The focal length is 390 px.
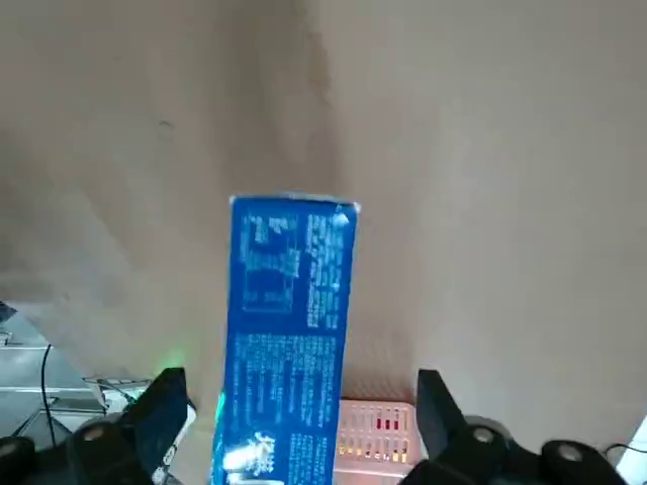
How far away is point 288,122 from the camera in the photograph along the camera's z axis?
460mm

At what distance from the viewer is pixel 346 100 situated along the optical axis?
0.43 m

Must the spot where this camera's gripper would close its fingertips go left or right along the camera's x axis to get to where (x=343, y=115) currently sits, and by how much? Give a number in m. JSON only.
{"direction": "right", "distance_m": 0.029}

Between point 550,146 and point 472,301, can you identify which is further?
point 472,301

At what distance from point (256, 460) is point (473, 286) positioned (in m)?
0.45

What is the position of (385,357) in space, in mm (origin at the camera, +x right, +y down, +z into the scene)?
(110, 199, 714)

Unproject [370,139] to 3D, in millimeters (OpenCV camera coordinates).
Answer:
(53, -126, 459)

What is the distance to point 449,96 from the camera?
16.33 inches

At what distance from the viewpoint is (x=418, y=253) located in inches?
21.78

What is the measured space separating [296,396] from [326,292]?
2.41 inches

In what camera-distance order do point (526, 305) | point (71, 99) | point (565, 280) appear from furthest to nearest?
1. point (526, 305)
2. point (565, 280)
3. point (71, 99)

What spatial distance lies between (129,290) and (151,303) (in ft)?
0.14

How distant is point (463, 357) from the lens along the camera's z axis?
2.237 ft

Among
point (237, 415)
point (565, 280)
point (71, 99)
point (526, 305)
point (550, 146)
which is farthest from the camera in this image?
point (526, 305)

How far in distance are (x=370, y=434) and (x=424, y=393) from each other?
2.295 feet

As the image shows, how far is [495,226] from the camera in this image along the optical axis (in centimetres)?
50.7

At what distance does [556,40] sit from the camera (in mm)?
369

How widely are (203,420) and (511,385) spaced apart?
72.4cm

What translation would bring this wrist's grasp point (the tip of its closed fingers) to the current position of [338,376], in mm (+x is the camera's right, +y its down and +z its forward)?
(15, 18, 54)

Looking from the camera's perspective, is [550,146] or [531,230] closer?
[550,146]

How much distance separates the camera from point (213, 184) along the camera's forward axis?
530 millimetres

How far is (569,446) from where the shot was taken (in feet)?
0.29

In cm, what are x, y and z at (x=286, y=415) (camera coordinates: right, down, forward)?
(-2.1, 9.2, 21.5)

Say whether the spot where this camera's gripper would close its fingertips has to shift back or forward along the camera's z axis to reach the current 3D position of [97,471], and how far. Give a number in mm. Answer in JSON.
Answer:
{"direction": "back", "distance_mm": 78}

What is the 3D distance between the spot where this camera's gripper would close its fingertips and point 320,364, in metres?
0.05

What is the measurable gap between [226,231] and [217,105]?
0.621ft
